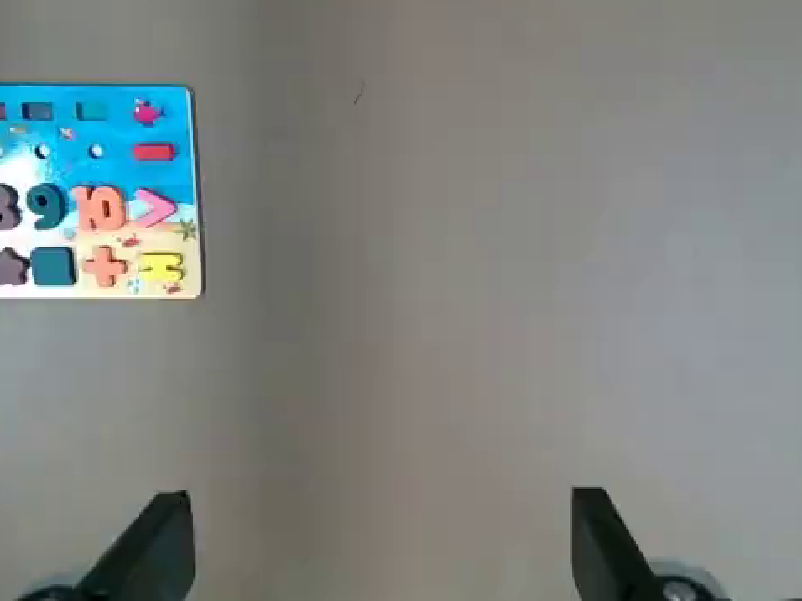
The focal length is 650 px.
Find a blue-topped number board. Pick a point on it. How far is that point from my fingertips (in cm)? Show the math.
Where the fingertips would meet: pixel (387, 492), depth ≈ 15.6 cm
Blue-topped number board: pixel (31, 190), depth ≈ 53.9 cm
Ahead = object depth - fingertip depth = 53.9 - 15.6 = 38.3 cm
Right of the fingertips ≈ -31.9 cm
Down from the fingertips ≈ -11.7 cm
Distance = √(ahead² + right² + down²) = √(38.3² + (-31.9)² + (-11.7)²) = 51.2 cm
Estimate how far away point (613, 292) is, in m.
0.560
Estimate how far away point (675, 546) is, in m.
0.608
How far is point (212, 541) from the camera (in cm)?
61.0
